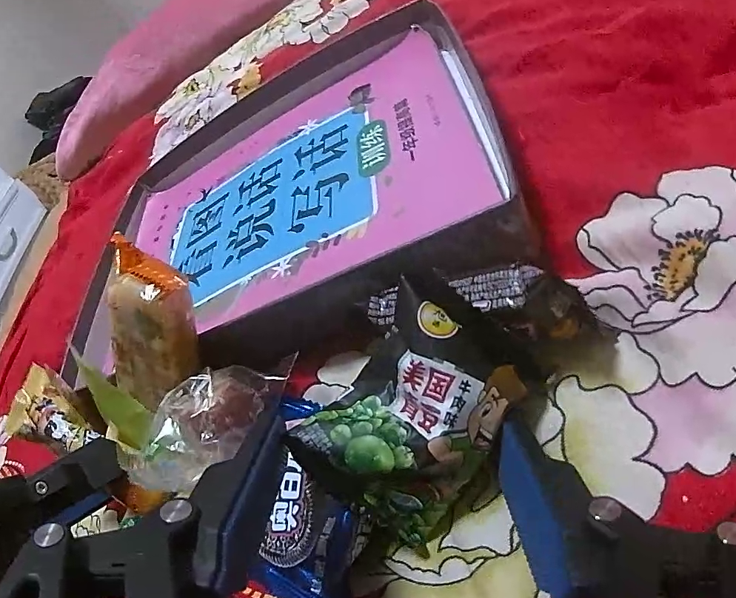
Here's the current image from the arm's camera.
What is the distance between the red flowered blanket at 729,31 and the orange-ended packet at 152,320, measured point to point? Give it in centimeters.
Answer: Around 29.6 cm, point to point.
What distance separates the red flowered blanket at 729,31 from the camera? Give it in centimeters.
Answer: About 14.2 cm from the camera.
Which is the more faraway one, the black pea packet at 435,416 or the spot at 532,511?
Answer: The black pea packet at 435,416.
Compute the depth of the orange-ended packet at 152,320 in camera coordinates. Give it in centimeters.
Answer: It's roughly 15.8 cm from the lens.
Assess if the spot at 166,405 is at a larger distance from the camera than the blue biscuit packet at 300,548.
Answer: Yes.
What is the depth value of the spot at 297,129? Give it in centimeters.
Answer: About 30.6 cm.
